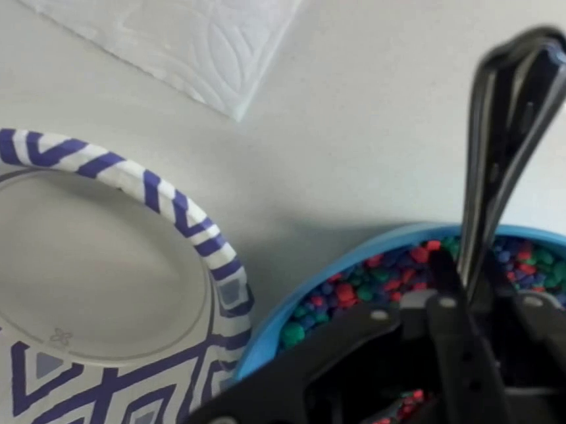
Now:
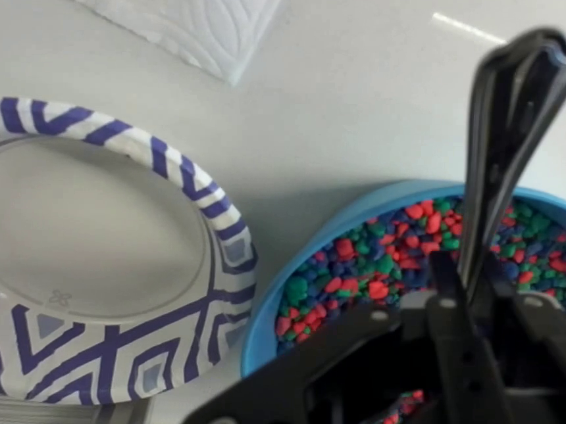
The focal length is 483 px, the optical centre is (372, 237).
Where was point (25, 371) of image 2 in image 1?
[16, 412]
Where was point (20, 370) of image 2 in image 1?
[11, 411]
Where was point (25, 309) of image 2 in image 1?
[25, 346]
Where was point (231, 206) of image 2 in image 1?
[226, 244]
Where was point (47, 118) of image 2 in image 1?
[41, 149]
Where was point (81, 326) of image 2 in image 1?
[80, 367]
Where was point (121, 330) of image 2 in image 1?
[119, 373]
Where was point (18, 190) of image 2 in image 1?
[23, 224]
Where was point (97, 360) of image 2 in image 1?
[91, 404]
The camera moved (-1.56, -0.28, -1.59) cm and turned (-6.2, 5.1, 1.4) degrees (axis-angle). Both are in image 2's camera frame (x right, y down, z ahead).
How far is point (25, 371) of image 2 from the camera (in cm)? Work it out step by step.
In image 1: (16, 412)
Lens distortion: small
Without the rotation = (16, 412) rotated by (6.2, -5.1, -1.4) degrees = (-37, 375)
Shift in x = -37 - 25 = -62 px
Pixels from centre = -37 - 372 = -409 px
Depth = (focal length * move right - pixels from centre * move ahead) / shift = (483 * (-1.56) - (-409) * (-1.59)) / (-62) = (-753.48 - 650.31) / (-62) = -1403.79 / (-62) = 22.6 cm
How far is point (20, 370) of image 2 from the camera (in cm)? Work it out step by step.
In image 1: (11, 411)
Lens distortion: small
Without the rotation = (11, 411) rotated by (6.2, -5.1, -1.4) degrees = (-42, 374)
Shift in x = -42 - 20 = -62 px
Pixels from centre = -42 - 372 = -414 px
Depth = (focal length * move right - pixels from centre * move ahead) / shift = (483 * (-1.56) - (-414) * (-1.59)) / (-62) = (-753.48 - 658.26) / (-62) = -1411.74 / (-62) = 22.8 cm
